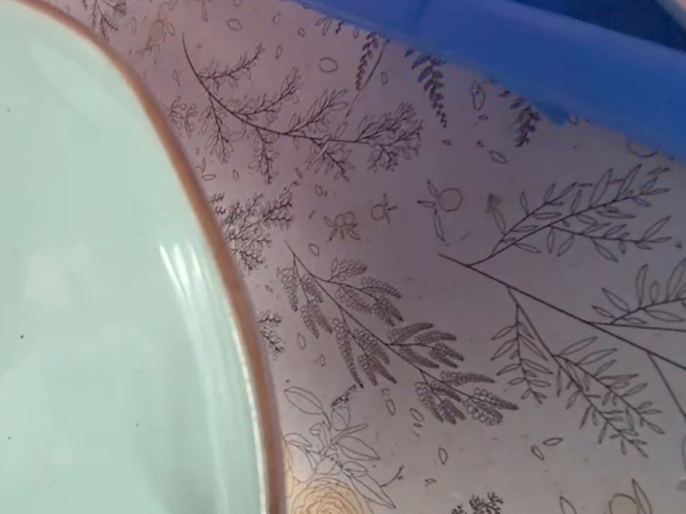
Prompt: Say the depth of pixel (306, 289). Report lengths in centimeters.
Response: Approximately 29.3 centimeters.

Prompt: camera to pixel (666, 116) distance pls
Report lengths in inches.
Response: Approximately 5.4 inches.

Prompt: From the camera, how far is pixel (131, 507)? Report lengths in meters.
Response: Approximately 0.116 meters.

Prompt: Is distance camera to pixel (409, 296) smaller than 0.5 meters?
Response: Yes.

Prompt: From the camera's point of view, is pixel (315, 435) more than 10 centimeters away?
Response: Yes.

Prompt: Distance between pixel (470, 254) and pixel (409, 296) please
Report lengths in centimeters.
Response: Approximately 2.5 centimeters.

